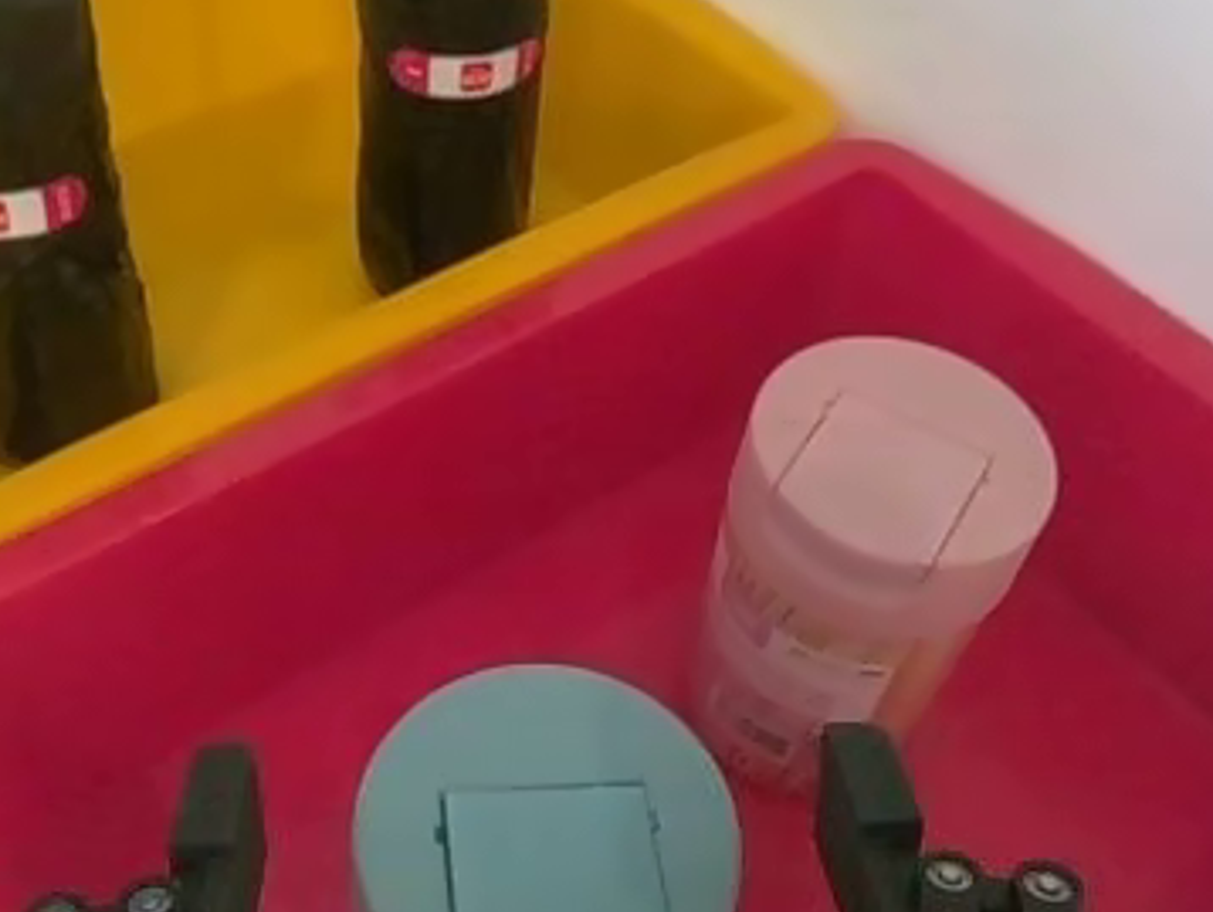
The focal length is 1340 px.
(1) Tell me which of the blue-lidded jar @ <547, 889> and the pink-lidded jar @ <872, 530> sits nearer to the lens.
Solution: The blue-lidded jar
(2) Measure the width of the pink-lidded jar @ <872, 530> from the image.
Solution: 1.7 inches
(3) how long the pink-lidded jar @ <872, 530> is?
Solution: 3.4 inches
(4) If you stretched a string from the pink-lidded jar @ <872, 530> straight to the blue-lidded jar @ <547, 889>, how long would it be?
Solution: 3.0 inches
